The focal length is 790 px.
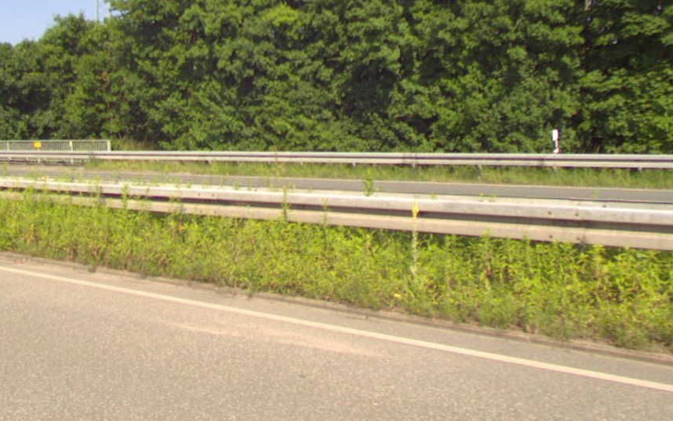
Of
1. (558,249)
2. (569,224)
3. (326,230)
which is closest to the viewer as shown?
(569,224)

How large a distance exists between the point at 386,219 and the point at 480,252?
90 centimetres

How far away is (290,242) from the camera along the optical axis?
807 cm

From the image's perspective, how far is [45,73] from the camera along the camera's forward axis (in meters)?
39.9

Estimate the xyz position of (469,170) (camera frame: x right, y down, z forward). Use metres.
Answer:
(4.13, -1.28, 25.91)

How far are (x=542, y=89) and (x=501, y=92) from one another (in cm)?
116

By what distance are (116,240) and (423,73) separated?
18.2 meters

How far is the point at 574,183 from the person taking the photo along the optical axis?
2070cm

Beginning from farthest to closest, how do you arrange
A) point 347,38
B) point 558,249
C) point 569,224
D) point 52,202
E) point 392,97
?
point 347,38, point 392,97, point 52,202, point 558,249, point 569,224

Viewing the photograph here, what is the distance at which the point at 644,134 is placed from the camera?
23822mm

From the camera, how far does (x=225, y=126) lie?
101ft

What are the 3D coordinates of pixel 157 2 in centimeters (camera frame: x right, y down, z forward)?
(-724, -817, 3079)

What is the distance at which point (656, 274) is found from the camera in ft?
21.4

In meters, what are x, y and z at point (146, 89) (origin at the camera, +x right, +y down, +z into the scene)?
(-8.27, -5.06, 33.25)

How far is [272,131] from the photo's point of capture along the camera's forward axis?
3068 cm

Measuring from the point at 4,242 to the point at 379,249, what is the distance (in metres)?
4.98

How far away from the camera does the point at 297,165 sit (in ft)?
83.2

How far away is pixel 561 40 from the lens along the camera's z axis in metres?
23.0

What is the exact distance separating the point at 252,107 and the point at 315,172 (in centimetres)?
677

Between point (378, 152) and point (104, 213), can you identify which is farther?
point (378, 152)

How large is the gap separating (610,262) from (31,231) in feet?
22.0

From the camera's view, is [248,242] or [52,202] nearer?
[248,242]

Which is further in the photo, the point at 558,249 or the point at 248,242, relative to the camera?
the point at 248,242
